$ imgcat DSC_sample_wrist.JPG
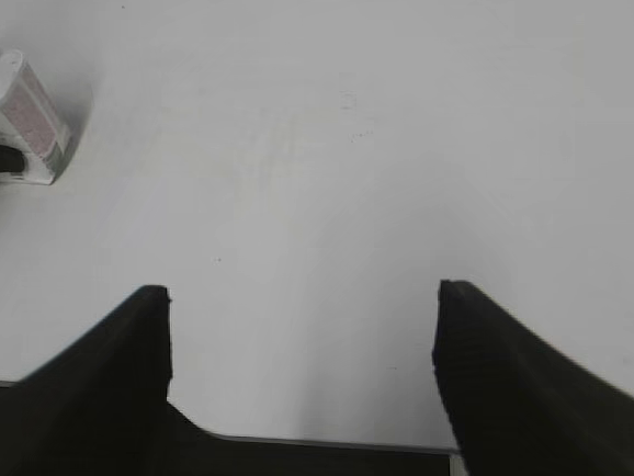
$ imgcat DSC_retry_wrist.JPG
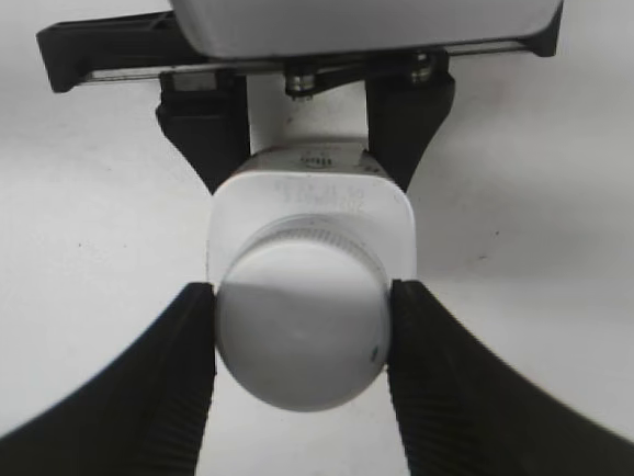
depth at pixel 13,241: 25.0 cm.
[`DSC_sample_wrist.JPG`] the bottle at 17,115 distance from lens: 38.0 cm.
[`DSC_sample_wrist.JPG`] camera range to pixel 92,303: 38.0 cm.
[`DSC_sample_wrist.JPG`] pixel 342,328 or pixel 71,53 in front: Pixel 342,328.
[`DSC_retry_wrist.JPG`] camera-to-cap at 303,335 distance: 11.3 cm.
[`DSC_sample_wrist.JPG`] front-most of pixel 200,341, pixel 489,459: Pixel 489,459.
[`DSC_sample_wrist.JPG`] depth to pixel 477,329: 9.7 cm.
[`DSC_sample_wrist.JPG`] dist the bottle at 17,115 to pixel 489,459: 39.5 cm.
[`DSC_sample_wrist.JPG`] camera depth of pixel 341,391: 34.0 cm.
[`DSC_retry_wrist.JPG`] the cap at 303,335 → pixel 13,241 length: 19.5 cm.
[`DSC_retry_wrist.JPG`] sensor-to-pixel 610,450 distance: 6.4 cm.
